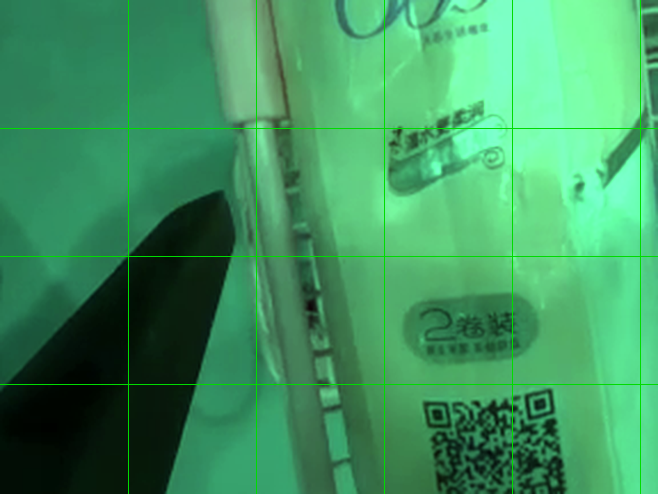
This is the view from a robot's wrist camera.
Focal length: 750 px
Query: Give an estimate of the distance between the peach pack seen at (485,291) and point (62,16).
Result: about 80.8 centimeters
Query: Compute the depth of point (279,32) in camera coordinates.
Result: about 16.0 centimeters
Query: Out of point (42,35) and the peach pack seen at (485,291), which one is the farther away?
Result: point (42,35)
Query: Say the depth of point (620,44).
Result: about 14.6 centimeters
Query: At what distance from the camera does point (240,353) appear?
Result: about 89.9 centimeters
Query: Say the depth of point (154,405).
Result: about 10.3 centimeters
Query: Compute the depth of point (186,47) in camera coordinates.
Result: about 86.0 centimeters
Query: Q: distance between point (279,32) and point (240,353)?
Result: about 76.3 centimeters
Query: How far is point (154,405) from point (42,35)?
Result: about 83.1 centimeters
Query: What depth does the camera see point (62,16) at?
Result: about 84.8 centimeters
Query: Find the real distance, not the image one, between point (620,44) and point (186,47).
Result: about 76.6 centimeters
